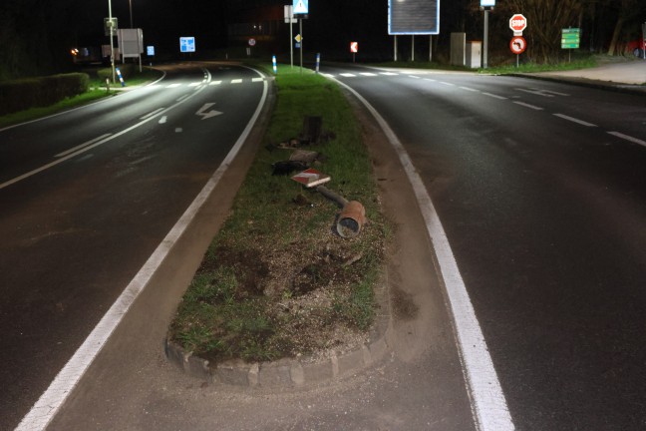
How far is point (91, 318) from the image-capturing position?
16.6ft

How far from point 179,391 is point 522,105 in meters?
15.7

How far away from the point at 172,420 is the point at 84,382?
2.59 feet

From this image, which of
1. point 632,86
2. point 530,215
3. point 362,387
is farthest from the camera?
point 632,86

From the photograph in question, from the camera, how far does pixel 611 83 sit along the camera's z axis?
22422 mm

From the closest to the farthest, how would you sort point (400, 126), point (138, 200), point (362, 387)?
point (362, 387) → point (138, 200) → point (400, 126)

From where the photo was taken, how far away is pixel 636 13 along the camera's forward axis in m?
43.1

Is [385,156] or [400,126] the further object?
[400,126]

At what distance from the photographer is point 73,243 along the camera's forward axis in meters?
7.04

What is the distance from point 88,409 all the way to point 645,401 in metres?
3.13

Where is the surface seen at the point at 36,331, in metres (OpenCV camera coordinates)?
(-2.10, 0.85, 4.85)

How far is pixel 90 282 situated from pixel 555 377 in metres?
3.94

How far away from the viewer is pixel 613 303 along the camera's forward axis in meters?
4.93

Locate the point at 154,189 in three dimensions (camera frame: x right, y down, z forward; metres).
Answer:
(-2.47, -0.39, 9.66)

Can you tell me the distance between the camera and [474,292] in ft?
17.2

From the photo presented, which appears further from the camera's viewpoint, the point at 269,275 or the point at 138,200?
the point at 138,200

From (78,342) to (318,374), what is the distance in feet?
5.95

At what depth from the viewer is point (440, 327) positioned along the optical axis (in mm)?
4668

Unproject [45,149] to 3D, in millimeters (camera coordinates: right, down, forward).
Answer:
(-6147, -1468, 14656)

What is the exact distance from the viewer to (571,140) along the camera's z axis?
1205cm

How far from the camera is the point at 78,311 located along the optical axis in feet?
17.0

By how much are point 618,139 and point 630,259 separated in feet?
22.2

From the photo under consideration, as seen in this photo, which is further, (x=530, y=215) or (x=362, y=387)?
(x=530, y=215)
